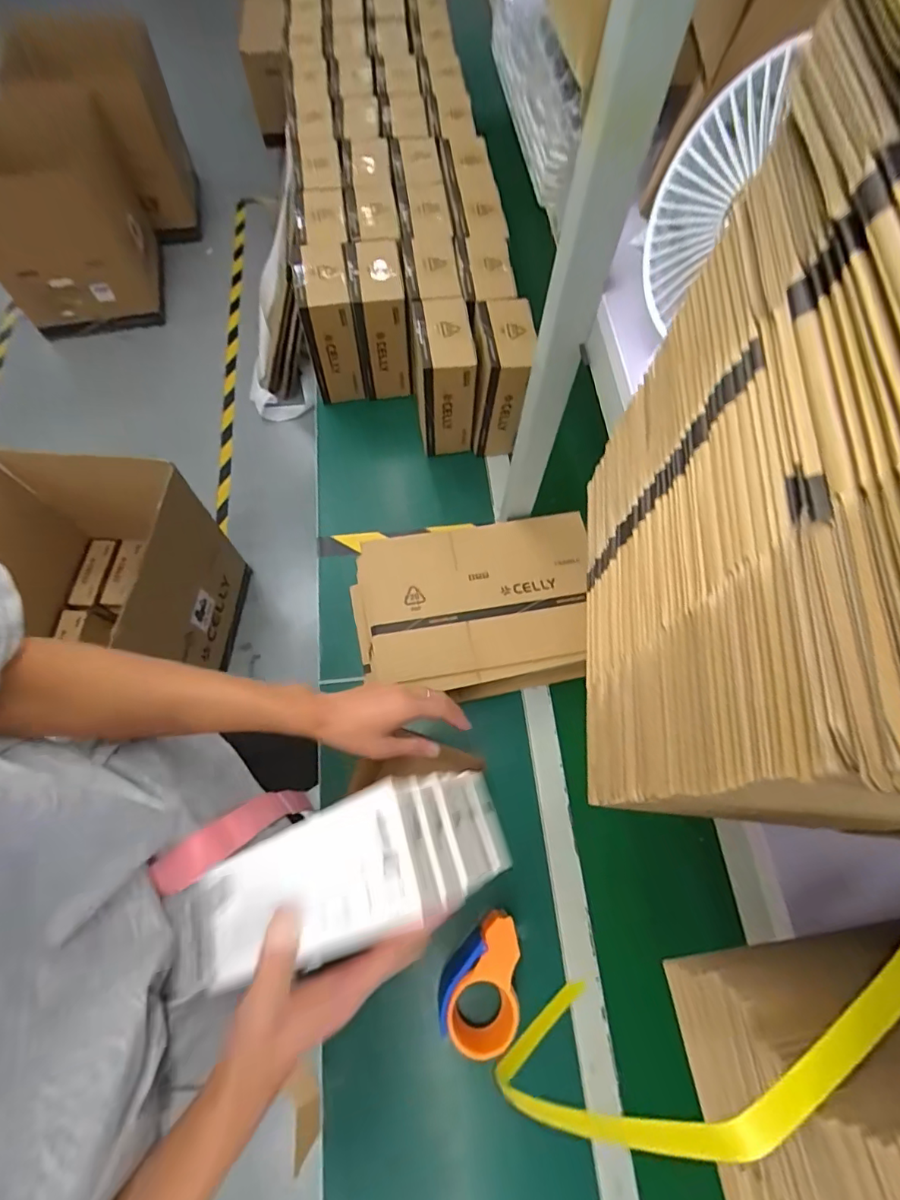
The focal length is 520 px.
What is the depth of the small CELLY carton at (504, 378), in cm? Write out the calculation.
Edge pixels: (505, 299), (503, 455)
Real span ≈ 25.7 cm
Span in pixels = √((505 - 503)² + (455 - 299)²) = 156 px
Distance from the camera = focal length × real span / span in pixels = 520 × 25.7 / 156 = 85.7 cm
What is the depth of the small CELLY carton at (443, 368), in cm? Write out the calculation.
Edge pixels: (441, 299), (449, 455)
Real span ≈ 25.6 cm
Span in pixels = √((449 - 441)² + (455 - 299)²) = 156 px
Distance from the camera = focal length × real span / span in pixels = 520 × 25.6 / 156 = 85.3 cm
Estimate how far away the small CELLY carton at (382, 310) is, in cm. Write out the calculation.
Edge pixels: (371, 241), (391, 398)
Real span ≈ 27.3 cm
Span in pixels = √((391 - 371)² + (398 - 241)²) = 158 px
Distance from the camera = focal length × real span / span in pixels = 520 × 27.3 / 158 = 89.8 cm
